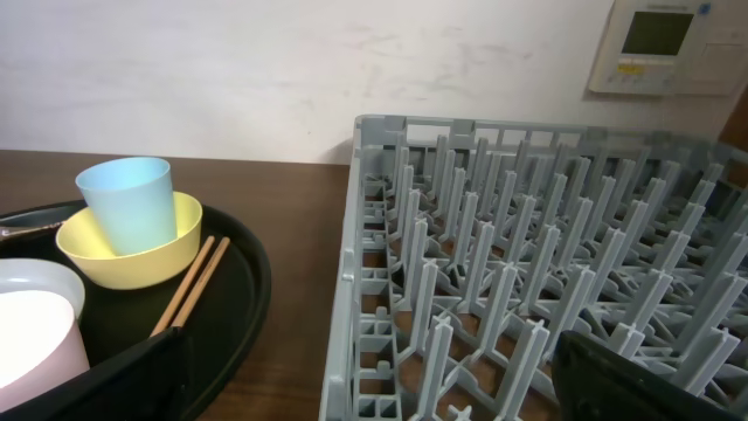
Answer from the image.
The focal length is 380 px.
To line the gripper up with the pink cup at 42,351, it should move 0.172 m left and 0.078 m down.
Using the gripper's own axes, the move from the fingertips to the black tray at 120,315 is 0.214 m left, 0.144 m down and 0.180 m forward.
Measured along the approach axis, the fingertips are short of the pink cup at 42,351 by 0.075 m.
